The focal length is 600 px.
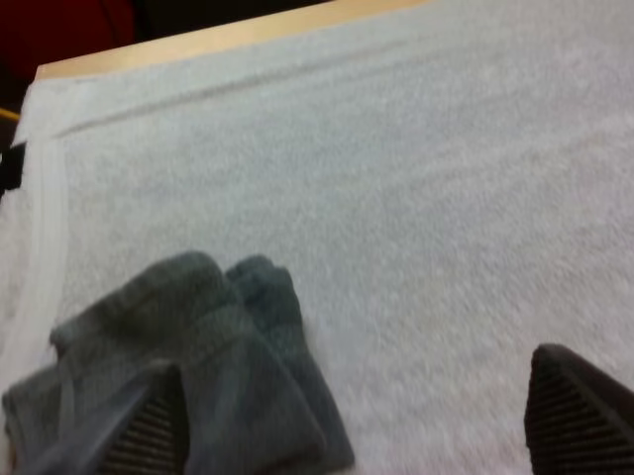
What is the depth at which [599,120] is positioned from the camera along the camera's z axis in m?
0.510

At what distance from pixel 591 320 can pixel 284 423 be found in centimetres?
20.6

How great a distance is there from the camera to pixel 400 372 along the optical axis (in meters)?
0.376

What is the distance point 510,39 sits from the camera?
0.610 m

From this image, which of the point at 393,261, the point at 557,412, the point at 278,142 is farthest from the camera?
the point at 278,142

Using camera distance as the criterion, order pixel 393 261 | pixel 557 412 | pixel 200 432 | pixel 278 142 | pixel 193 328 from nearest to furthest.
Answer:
pixel 557 412, pixel 200 432, pixel 193 328, pixel 393 261, pixel 278 142

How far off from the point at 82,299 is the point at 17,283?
0.061 meters

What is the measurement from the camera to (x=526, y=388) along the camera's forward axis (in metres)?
0.359

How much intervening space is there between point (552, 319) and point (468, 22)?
38.0 centimetres

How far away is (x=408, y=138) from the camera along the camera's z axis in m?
0.527

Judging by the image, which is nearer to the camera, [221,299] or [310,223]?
[221,299]

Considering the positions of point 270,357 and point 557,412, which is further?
point 270,357

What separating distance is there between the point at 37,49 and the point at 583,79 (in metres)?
1.060

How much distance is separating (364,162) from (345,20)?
24.9 cm

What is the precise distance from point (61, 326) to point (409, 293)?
0.227 m

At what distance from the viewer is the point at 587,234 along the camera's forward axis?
0.431 meters

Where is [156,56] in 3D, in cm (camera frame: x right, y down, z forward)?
(-19.5, -21.5, 68.0)

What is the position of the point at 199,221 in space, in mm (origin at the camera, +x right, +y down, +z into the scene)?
(-106, -22, 491)

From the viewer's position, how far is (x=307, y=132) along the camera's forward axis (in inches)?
21.70

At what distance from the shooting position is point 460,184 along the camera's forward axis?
0.481 metres

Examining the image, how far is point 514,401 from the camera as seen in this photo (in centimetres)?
35.5

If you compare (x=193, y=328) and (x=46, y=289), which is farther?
(x=46, y=289)

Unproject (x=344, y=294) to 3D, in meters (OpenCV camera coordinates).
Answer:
(0.010, 0.032, 0.422)
